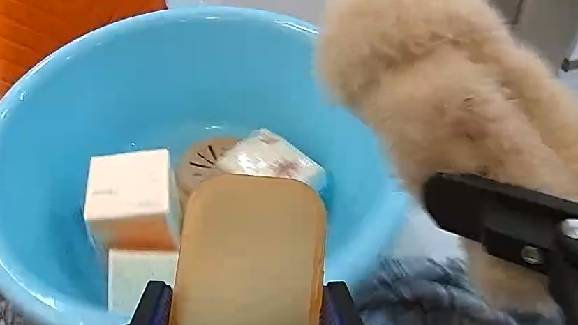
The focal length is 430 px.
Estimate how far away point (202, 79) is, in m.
0.369
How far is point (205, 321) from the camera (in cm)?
11.4
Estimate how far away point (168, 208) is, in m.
0.265
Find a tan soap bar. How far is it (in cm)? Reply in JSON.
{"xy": [244, 322], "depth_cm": 11.3}
